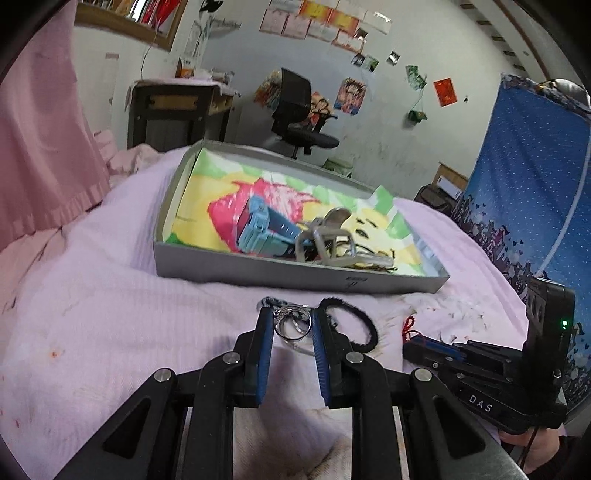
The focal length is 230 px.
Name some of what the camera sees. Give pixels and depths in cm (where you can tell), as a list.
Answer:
- box (296, 275): 17.2 cm
- black hair tie (364, 325)
- blue cloth (528, 185)

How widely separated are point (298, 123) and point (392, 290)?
6.762 feet

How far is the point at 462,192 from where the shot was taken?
1.206 meters

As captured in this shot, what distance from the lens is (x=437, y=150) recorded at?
210.3cm

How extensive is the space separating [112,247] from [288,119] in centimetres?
175.0

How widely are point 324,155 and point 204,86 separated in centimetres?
159.8

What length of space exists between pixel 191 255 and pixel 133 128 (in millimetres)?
1020

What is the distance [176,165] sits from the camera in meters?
0.304

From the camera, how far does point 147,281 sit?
13.1 centimetres

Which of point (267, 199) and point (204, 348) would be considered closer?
point (204, 348)

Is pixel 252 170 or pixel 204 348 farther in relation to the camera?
pixel 252 170

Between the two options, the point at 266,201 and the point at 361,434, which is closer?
the point at 361,434

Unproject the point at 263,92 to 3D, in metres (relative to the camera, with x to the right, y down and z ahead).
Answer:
(-0.250, -1.450, 1.611)

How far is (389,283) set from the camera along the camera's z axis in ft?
0.701

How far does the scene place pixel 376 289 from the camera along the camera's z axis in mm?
216

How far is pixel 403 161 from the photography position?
2.199 m

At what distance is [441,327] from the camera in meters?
0.205

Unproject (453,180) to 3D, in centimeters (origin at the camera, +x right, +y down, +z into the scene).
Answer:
(123.2, -59.1, 134.2)
